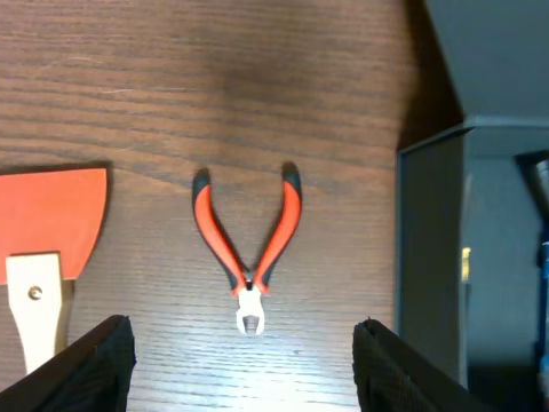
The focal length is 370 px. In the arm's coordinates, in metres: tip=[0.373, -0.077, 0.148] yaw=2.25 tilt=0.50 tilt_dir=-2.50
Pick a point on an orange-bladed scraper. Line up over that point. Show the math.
Orange-bladed scraper: pixel (33, 212)
Where the gripper would land: (239, 268)
Gap right in the image ≈ -0.135 m
Gap up in the image ≈ 0.035 m
Image right, in the arm's axes = (cos(yaw), sin(yaw)) = (cos(2.25), sin(2.25)) = (-0.628, 0.778)
Image up, in the arm's axes = (-sin(yaw), cos(yaw)) = (-0.778, -0.628)
Move = gap right · image right + gap up · image up = -0.135 · (-0.628, 0.778) + 0.035 · (-0.778, -0.628) = (0.058, -0.127) m
New position = tip + move = (0.373, -0.077) + (0.058, -0.127) = (0.431, -0.204) m
Length of the move = √(0.058² + (-0.127)²) = 0.140 m
Lined up before the move (within 0.02 m)? 0.140 ≥ 0.02, so no
